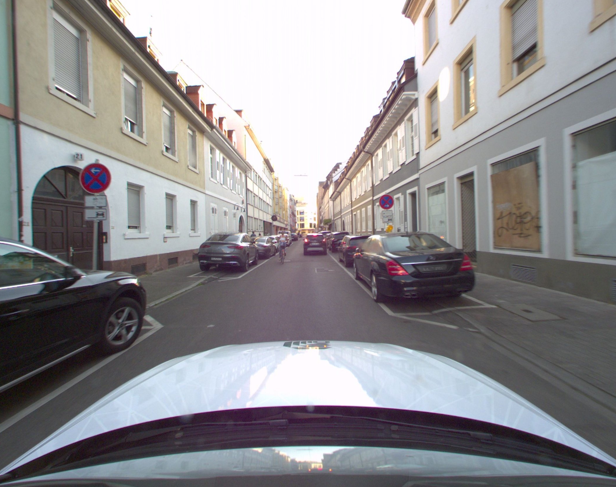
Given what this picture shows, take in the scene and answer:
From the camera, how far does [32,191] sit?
20.5 feet

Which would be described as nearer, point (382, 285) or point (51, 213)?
point (382, 285)

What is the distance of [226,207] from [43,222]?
589 inches

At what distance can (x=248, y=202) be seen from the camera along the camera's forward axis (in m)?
30.0

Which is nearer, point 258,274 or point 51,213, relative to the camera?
point 51,213

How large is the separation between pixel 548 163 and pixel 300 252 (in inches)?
733

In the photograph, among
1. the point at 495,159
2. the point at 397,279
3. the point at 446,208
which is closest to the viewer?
the point at 397,279

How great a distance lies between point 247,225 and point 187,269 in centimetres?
1584

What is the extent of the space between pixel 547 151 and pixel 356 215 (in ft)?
82.4

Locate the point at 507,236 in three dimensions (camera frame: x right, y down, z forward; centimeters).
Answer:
(533, -21, 775)

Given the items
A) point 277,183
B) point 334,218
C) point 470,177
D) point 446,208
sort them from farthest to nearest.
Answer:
point 277,183
point 334,218
point 446,208
point 470,177

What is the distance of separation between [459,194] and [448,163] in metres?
1.37

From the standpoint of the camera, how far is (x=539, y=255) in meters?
6.70

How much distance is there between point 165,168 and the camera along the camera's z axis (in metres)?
12.1

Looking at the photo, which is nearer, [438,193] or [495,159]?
[495,159]

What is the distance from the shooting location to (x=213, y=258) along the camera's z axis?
1140cm

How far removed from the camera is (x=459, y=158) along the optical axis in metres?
9.90

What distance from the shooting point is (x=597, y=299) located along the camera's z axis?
540 cm

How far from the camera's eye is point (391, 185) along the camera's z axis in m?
18.1

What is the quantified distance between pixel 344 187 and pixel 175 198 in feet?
96.2

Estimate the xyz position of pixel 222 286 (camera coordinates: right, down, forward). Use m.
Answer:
(-2.69, 1.33, 8.89)

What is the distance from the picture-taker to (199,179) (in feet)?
53.1

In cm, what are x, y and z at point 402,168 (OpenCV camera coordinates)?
(525, -418, 1590)
